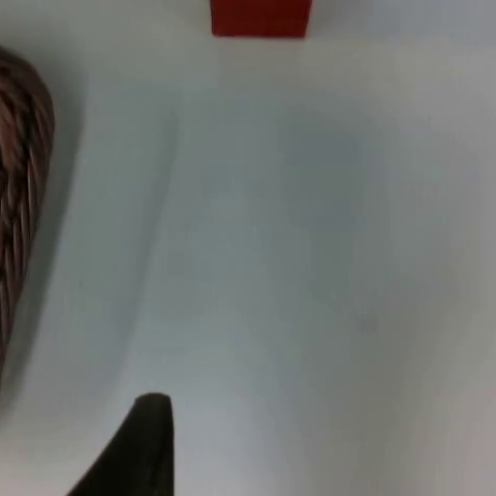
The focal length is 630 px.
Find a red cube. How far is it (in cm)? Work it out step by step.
Pixel: (260, 18)
Endpoints: (211, 19), (308, 19)
Span in the image = 308 - 211 = 97 px
Real span ~ 4.7 cm
Depth = focal length * real span / span in the image = 630 * 4.7 / 97 = 30.5 cm
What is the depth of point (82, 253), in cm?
31.9
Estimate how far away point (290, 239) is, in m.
0.313
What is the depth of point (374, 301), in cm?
30.6
